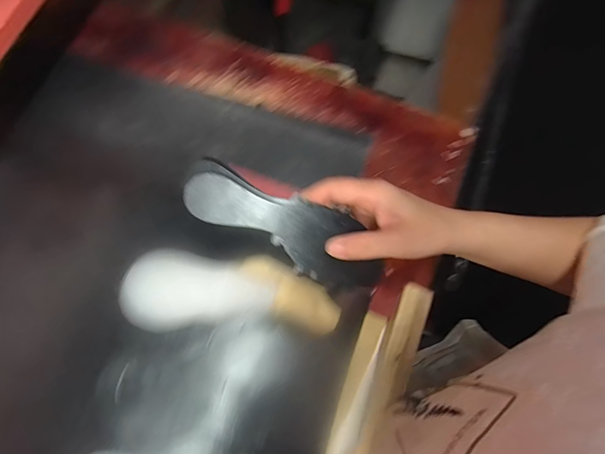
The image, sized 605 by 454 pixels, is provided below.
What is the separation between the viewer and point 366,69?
1661 millimetres

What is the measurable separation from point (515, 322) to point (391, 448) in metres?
0.47

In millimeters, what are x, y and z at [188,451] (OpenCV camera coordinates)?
(-103, 201, 320)

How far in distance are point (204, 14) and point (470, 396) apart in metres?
0.68

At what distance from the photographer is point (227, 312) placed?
1.160 feet

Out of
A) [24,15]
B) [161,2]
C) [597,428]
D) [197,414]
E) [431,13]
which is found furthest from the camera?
[431,13]

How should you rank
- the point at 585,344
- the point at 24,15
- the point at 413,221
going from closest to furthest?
the point at 585,344 → the point at 413,221 → the point at 24,15

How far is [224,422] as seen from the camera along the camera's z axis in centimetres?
33.0

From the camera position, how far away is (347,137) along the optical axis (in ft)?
1.60

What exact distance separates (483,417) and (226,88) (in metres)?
0.47

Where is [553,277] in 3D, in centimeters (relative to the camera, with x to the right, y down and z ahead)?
(21.2, 4.3, 31.3)

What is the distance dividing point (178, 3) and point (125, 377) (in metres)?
0.59

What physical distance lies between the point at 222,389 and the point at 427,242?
229mm

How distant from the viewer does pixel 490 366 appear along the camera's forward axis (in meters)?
0.25

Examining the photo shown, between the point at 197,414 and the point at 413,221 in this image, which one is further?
the point at 197,414

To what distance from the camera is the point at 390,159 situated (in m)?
0.48

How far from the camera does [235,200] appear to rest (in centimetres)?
28.1

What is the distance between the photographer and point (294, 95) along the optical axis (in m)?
0.50

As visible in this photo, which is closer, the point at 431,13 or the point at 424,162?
the point at 424,162

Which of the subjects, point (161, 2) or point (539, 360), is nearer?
point (539, 360)

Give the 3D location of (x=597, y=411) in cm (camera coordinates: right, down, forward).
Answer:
(14.0, 8.8, 17.7)

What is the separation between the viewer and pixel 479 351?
0.46 m

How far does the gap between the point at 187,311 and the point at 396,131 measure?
347 millimetres
